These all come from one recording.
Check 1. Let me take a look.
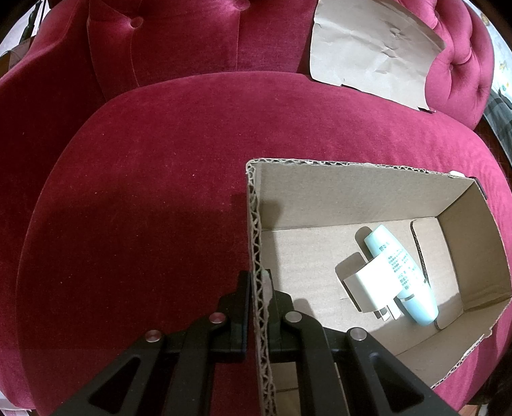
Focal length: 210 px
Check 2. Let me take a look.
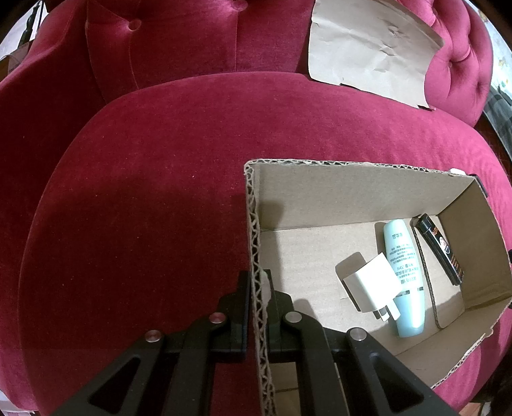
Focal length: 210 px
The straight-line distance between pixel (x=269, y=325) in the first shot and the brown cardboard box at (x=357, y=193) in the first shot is 0.090 m.
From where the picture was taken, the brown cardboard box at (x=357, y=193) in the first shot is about 0.112 m away.
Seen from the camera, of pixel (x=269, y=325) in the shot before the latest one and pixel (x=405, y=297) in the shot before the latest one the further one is pixel (x=405, y=297) in the shot before the latest one.
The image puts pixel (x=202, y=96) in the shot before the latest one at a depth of 0.239 m.
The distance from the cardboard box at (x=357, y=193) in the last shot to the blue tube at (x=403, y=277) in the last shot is 0.067 m.
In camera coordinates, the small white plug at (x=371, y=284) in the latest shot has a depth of 0.103 m.
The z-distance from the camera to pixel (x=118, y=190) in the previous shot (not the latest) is 0.158 m.
